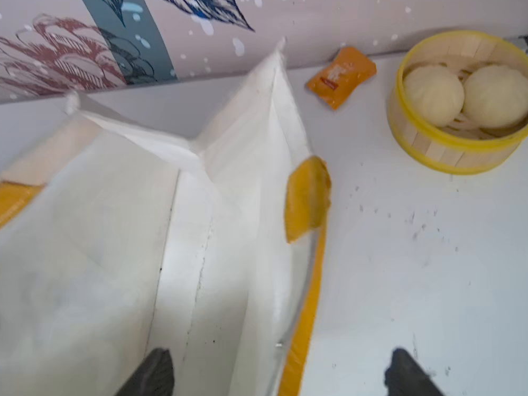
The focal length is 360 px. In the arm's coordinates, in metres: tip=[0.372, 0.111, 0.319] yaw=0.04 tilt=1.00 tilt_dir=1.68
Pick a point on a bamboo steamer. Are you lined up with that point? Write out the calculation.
Bamboo steamer: pixel (469, 157)
Where the gripper would land, going straight down: (308, 383)
Offset right in the picture ≈ 0.194 m
Offset up in the picture ≈ 0.211 m
Picture right, in the arm's axes = (cos(yaw), sin(yaw)) = (cos(0.04), sin(0.04)) = (0.999, 0.040)
Picture up, in the arm's axes = (-sin(yaw), cos(yaw)) = (-0.040, 0.999)
Move = offset right × picture right + offset up × picture up = 0.194 × (0.999, 0.040) + 0.211 × (-0.040, 0.999) = (0.185, 0.219) m
Goal = tip + move = (0.372, 0.111) + (0.185, 0.219) = (0.557, 0.330) m
Distance to move = √(0.185² + 0.219²) = 0.287 m
Lined up (within 0.02 m)? 0.287 ≥ 0.02, so no
